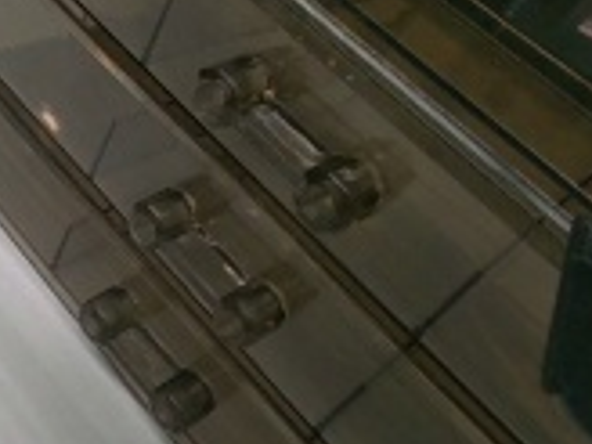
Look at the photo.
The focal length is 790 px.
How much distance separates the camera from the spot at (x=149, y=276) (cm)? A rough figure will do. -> 17
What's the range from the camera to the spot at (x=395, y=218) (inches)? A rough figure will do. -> 5
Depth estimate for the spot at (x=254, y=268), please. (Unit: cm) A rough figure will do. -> 15
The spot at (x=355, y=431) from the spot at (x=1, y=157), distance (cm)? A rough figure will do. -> 11
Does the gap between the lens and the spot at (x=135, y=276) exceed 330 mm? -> nope
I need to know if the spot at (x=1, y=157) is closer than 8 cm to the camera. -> nope
